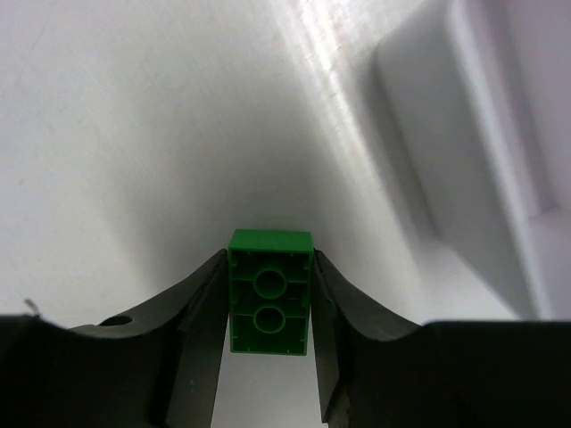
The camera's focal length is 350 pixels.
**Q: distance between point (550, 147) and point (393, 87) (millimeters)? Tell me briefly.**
Measured point to point, point (550, 147) and point (393, 87) are 71 millimeters apart.

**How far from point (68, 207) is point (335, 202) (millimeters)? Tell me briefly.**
The real-world distance between point (335, 202) and point (68, 207) is approximately 115 millimeters.

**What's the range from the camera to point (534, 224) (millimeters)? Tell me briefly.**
From where the picture was taken, point (534, 224) is about 146 millimeters away.

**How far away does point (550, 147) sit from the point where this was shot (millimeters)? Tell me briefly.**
In camera coordinates, point (550, 147) has a depth of 133 millimeters.

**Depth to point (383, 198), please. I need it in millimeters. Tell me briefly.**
The estimated depth of point (383, 198) from the camera is 145 millimeters.

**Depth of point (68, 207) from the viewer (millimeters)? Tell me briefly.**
In camera coordinates, point (68, 207) has a depth of 149 millimeters.

